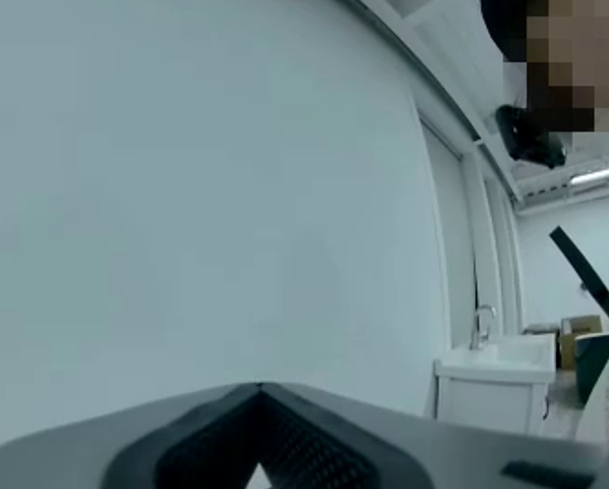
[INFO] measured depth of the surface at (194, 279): 49.8 centimeters
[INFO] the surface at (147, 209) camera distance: 45.5 centimeters
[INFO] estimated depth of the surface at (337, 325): 75.6 centimeters
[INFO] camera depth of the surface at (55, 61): 35.0 centimeters
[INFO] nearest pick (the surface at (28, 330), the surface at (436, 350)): The surface at (28, 330)
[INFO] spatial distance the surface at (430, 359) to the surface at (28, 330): 132.8 centimeters
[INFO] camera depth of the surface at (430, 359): 111.9 centimeters
